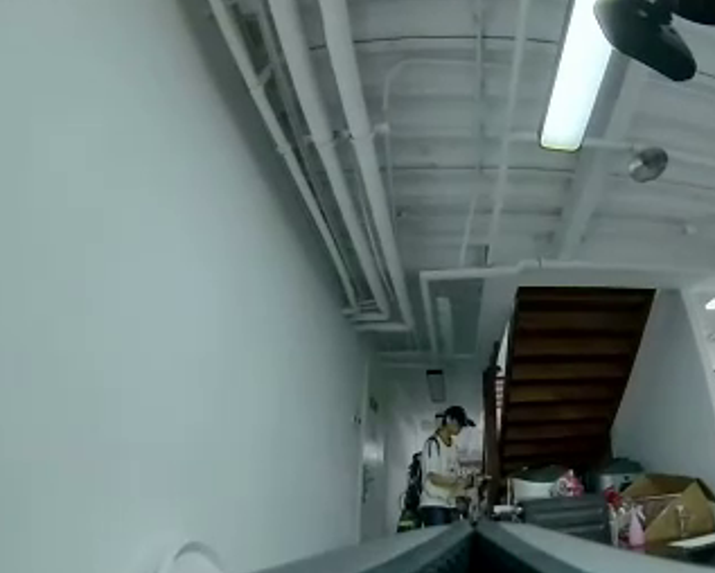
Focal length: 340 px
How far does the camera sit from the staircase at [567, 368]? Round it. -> approximately 259 cm
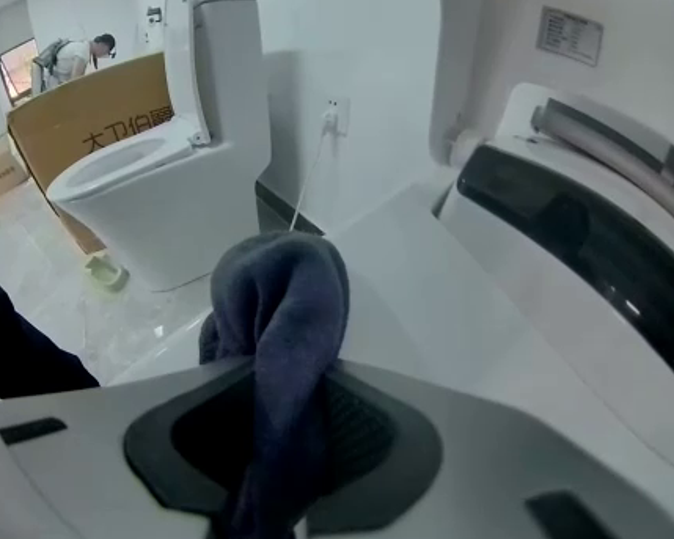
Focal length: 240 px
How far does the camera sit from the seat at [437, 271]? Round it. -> approximately 14 cm
